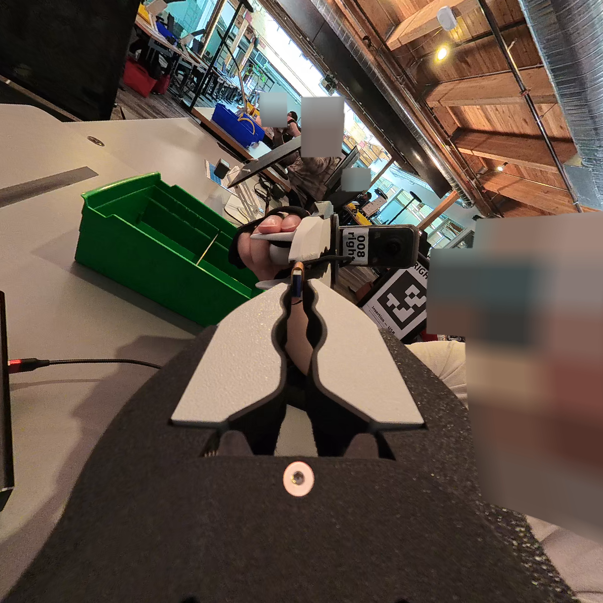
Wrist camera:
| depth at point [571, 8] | 159 cm. |
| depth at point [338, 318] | 10 cm. |
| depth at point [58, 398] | 24 cm. |
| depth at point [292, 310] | 42 cm. |
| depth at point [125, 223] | 31 cm. |
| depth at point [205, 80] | 454 cm. |
